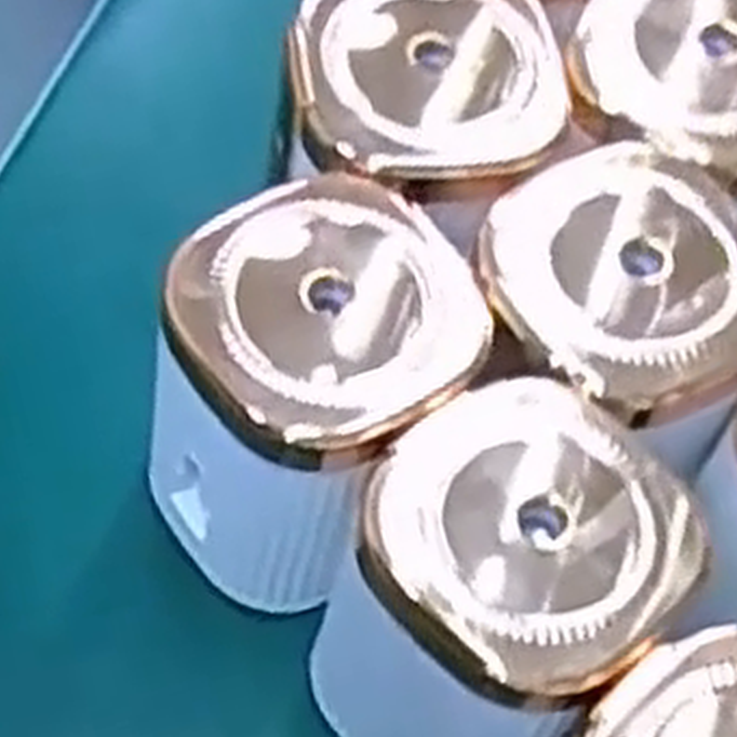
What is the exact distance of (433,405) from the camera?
0.291 meters

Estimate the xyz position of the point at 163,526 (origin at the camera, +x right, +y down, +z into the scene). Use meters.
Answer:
(-0.044, 0.034, 0.345)

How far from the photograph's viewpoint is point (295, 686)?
0.332 metres

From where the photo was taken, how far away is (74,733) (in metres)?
0.326

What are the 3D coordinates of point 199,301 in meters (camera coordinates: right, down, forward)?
(-0.031, -0.012, 0.296)

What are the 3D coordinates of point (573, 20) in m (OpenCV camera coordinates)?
(0.042, -0.071, 0.352)

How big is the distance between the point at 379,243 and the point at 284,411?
0.042 m

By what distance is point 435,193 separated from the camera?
0.326 meters

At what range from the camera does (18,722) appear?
0.325 m

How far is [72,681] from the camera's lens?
12.93 inches

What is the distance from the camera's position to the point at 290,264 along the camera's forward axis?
0.993 ft

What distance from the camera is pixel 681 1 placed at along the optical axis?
13.91 inches

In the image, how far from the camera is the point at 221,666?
0.333 metres
